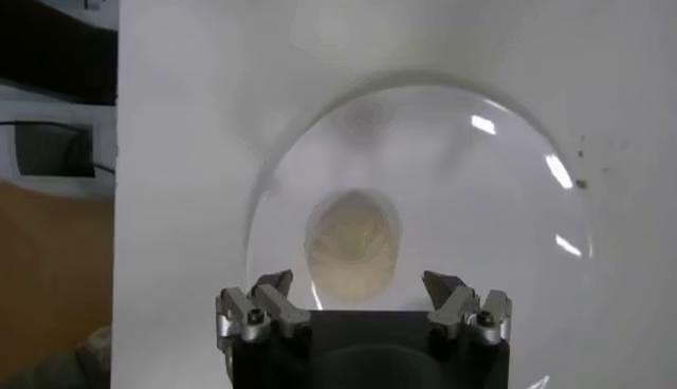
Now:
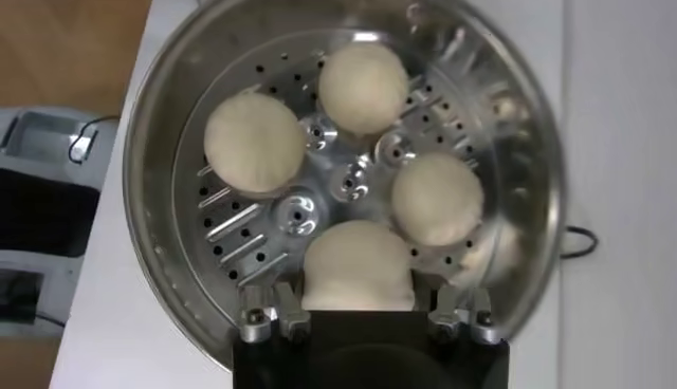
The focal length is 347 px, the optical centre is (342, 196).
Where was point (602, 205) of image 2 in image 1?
out of view
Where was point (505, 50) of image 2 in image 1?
out of view
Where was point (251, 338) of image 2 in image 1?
on the gripper
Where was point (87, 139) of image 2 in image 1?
out of view
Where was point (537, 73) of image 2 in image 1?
out of view
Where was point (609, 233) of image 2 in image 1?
out of view
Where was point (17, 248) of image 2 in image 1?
[59, 96]
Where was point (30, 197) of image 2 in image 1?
[55, 30]
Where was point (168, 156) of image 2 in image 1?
out of view
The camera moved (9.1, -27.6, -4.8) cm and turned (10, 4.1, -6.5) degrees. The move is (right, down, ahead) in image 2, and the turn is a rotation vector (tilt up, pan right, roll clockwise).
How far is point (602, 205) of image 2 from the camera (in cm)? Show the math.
In image 1: out of view, so can't triangulate
Estimated depth ≈ 48.6 cm
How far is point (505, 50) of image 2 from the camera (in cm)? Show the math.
In image 1: out of view, so can't triangulate
Estimated depth ≈ 25.4 cm
